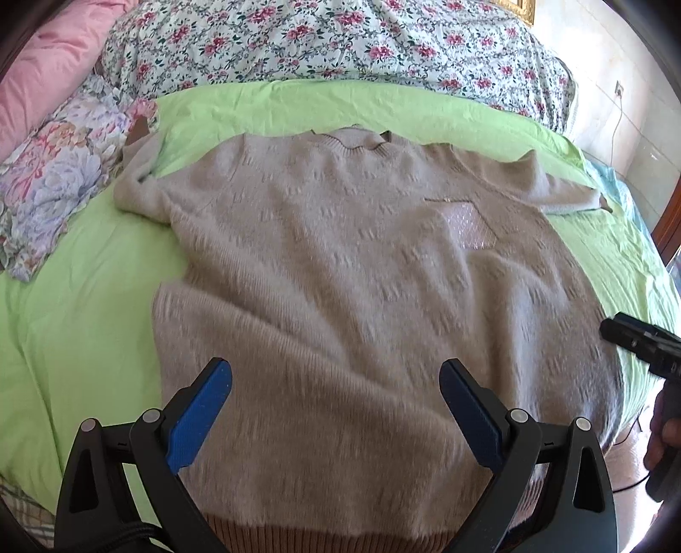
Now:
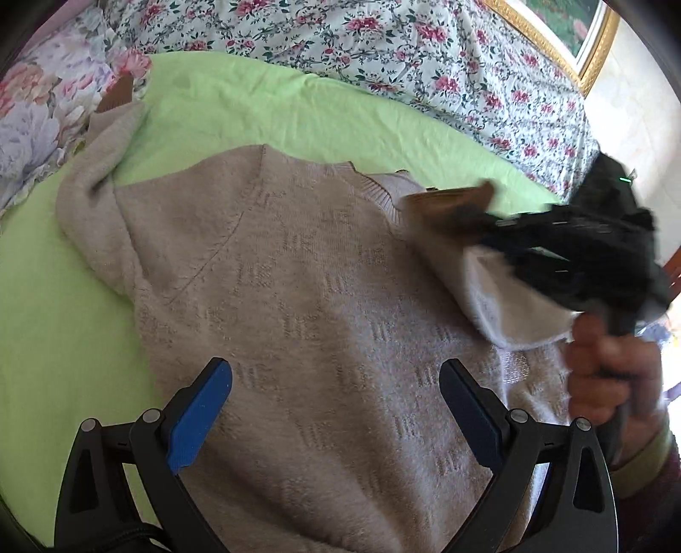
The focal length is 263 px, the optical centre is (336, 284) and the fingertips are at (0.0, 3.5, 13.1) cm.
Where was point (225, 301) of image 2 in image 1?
[225, 211]
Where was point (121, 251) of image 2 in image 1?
[162, 200]
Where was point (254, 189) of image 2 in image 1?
[241, 157]
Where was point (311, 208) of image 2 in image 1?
[281, 159]
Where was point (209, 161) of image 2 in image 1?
[211, 151]
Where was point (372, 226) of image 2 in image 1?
[325, 160]
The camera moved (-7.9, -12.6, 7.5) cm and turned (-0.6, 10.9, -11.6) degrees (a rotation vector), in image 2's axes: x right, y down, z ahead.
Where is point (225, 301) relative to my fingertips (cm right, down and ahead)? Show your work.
Match in image 1: (225, 211)
Lens distortion: too large to triangulate
Depth ≈ 16.8 cm
Right of the camera ≈ -7.6 cm
Down from the camera ≈ 1.2 cm
Offset = (right, down, depth) - fingertips = (-7.6, 1.2, 16.8) - (0.0, 3.5, 13.1) = (-7.6, -2.3, 3.7) cm
If I closed now, would that point be between the fingertips? no
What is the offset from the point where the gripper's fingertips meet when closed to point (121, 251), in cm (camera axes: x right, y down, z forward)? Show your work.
Match in image 1: (162, 200)
Lens distortion: too large to triangulate
Depth ≈ 14.0 cm
Right of the camera ≈ -15.4 cm
Down from the camera ≈ -2.4 cm
Offset = (right, down, depth) - fingertips = (-15.4, -2.4, 14.0) - (0.0, 3.5, 13.1) = (-15.4, -5.9, 0.9) cm
If I closed now, would that point be between the fingertips? no
